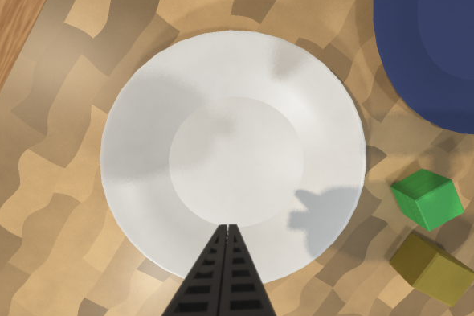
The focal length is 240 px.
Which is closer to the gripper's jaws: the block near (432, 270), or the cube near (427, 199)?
the cube

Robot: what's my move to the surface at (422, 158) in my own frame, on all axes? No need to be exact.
16 centimeters to the right / 0 centimeters up / 9 centimeters forward

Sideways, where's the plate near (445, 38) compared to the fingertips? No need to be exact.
16 centimeters to the right

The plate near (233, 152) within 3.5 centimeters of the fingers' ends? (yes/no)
no

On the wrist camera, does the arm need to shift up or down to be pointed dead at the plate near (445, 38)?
up

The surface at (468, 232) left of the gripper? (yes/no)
no

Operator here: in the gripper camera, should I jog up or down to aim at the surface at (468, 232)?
down

